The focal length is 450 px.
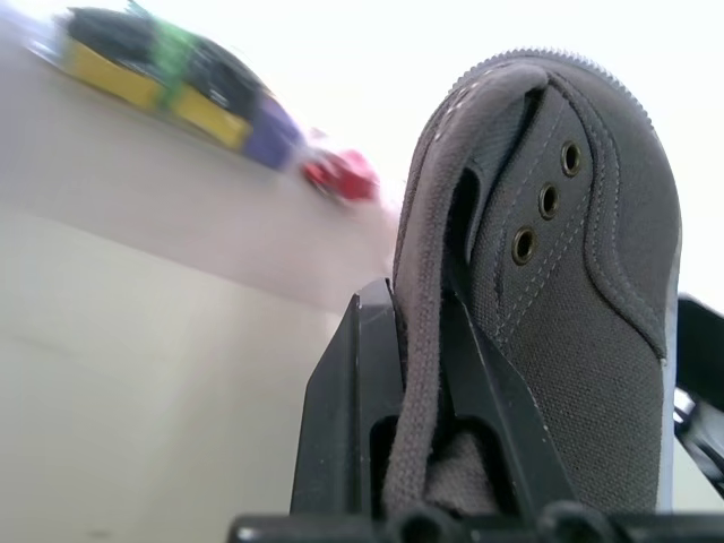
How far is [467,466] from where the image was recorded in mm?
60

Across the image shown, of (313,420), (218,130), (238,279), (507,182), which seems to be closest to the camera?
(313,420)

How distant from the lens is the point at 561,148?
3.72 inches

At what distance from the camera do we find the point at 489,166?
88 mm

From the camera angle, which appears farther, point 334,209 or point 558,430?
point 334,209

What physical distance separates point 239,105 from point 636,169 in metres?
0.379

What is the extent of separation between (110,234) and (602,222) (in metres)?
0.253

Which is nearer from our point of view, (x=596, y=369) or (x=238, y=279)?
(x=596, y=369)

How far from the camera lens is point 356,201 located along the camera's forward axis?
464 mm

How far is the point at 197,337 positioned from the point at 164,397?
0.044 meters

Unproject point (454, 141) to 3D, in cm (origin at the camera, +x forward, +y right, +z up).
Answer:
(8.0, 1.7, 2.4)

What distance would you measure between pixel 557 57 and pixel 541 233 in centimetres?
4.3

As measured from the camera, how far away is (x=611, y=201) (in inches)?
4.02

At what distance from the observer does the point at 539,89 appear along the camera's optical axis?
91 mm

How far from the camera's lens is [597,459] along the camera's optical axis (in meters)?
0.098

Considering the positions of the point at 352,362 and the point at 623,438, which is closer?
the point at 352,362

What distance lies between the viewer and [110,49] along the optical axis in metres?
0.343

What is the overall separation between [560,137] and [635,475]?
7.9 centimetres

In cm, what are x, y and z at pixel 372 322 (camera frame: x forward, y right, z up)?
(7.5, 0.2, -0.8)

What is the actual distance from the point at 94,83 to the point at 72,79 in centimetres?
1.5

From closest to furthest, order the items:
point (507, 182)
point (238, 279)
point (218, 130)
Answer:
1. point (507, 182)
2. point (238, 279)
3. point (218, 130)

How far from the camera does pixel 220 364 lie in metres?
0.239

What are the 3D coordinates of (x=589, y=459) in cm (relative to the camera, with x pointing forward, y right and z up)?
(9.7, 5.1, -4.1)
